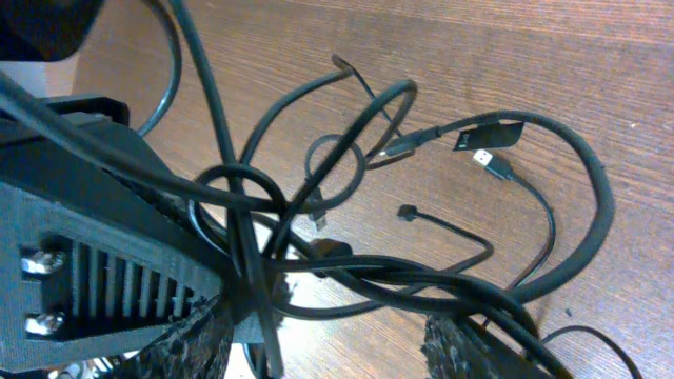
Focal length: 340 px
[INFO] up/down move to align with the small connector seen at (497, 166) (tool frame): down by 2.9 centimeters
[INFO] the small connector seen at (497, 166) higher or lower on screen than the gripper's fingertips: higher
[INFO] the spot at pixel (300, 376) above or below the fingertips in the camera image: below
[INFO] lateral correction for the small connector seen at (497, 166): right by 13.3 centimeters
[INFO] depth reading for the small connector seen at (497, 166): 28.0 centimeters
